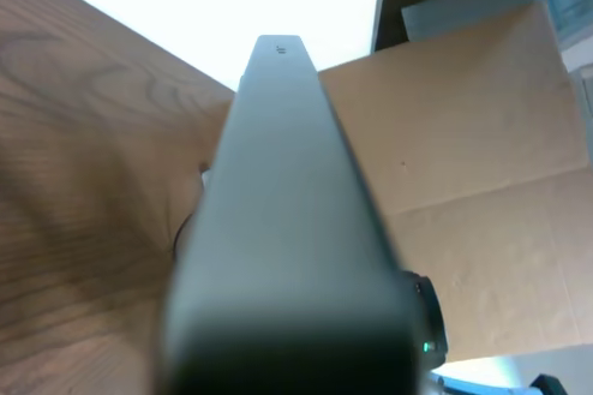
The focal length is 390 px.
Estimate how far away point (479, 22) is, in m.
0.947
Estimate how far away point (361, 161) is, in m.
1.011
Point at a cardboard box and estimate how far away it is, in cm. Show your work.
Pixel: (455, 105)
Opposite edges: (432, 38), (530, 351)
Span in the image = √((530 − 432)² + (351 − 38)²) = 328 px
True span ≈ 80.0 cm
Distance from the camera = focal length × true span / span in the image = 390 × 80.0 / 328 = 95.1 cm
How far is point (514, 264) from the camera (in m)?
0.938
